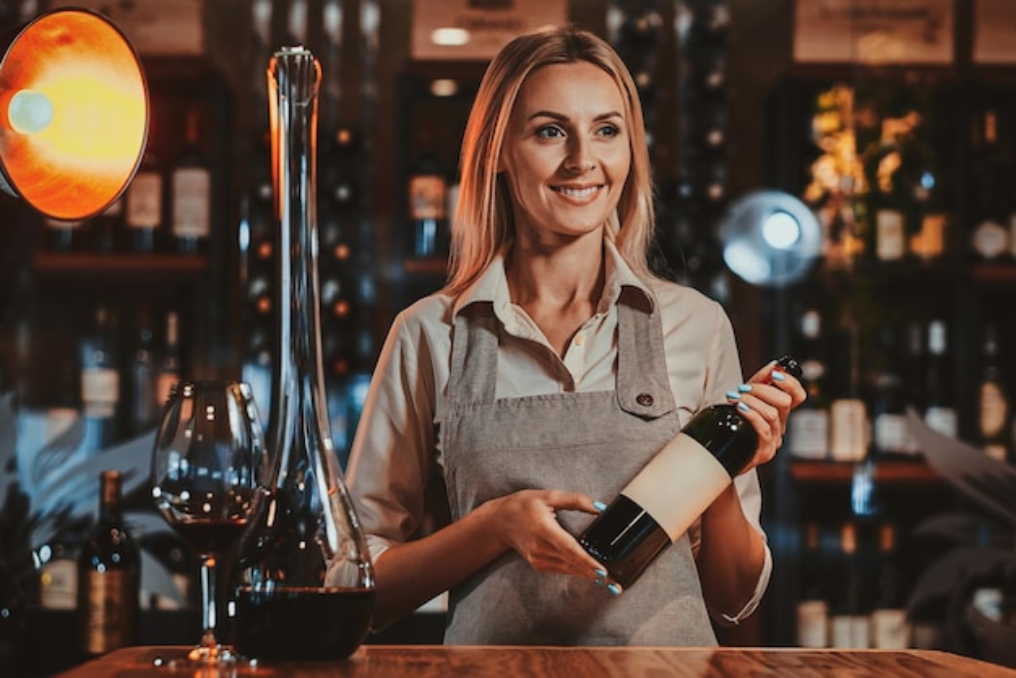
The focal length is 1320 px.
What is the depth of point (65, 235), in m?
3.322
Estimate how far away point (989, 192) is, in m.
3.408
